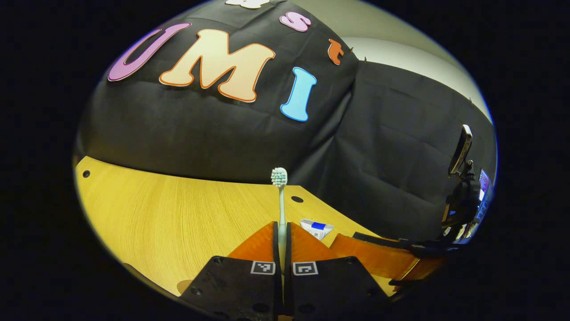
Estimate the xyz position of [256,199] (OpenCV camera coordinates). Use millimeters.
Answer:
(-95, 131, 453)

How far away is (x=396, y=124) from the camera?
22.68 inches

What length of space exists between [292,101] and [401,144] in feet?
2.00

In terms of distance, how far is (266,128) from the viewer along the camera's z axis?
0.55 meters

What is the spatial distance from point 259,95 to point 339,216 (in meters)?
0.61

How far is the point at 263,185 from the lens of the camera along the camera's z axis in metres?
0.60

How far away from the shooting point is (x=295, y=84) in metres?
0.54

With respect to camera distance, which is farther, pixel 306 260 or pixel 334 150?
pixel 334 150

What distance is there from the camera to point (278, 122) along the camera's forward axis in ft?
1.87

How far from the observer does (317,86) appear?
61.3 centimetres

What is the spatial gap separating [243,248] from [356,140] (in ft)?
2.62

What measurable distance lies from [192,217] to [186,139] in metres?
0.29

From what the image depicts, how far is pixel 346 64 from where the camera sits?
67.5 centimetres

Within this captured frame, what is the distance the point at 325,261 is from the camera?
62 millimetres

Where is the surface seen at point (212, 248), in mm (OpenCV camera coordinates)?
(-130, 171, 188)

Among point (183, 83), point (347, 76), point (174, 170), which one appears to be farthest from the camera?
point (347, 76)

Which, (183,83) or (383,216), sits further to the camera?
(383,216)

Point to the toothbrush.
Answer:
[280,209]
